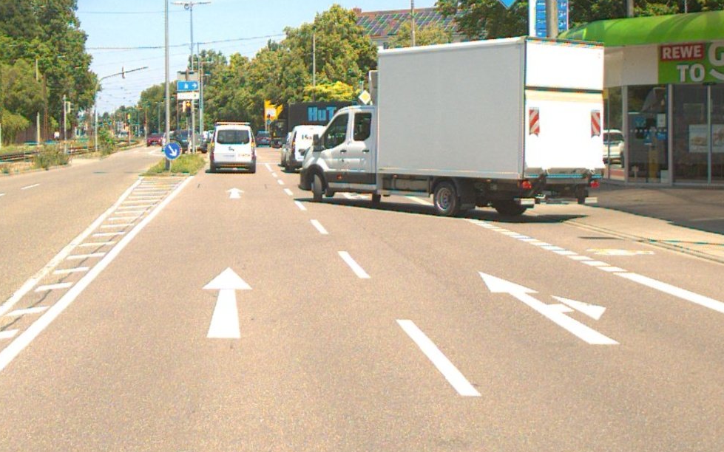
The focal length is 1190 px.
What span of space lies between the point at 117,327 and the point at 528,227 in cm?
1284

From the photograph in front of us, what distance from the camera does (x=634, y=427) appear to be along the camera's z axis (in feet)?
22.1

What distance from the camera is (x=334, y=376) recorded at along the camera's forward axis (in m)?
7.86

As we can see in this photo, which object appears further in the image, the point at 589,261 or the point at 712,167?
the point at 712,167

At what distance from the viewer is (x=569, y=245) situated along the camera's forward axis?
1791 cm

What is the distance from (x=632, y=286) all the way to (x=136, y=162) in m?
31.7

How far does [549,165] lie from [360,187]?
206 inches

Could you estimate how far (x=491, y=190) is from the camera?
953 inches

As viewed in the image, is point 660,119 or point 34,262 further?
point 660,119

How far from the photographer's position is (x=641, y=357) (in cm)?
879

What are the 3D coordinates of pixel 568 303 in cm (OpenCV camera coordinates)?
(193, 69, 1152)

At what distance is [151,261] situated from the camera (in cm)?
1454

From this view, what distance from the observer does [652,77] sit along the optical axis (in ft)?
98.4

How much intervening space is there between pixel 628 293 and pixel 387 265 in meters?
3.19

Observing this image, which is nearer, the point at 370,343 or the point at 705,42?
the point at 370,343

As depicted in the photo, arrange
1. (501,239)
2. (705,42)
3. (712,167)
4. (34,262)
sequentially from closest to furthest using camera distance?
1. (34,262)
2. (501,239)
3. (705,42)
4. (712,167)

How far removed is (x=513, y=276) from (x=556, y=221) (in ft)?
33.2

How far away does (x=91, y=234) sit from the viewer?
1821cm

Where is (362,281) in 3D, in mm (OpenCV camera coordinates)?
(-5, 563, 12961)

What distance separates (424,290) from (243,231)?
24.4 feet

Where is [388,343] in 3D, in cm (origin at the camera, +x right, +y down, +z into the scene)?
(19, 83, 906)

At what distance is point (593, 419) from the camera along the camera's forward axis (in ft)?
22.7

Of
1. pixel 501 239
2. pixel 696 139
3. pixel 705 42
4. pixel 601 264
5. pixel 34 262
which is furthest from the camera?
pixel 696 139
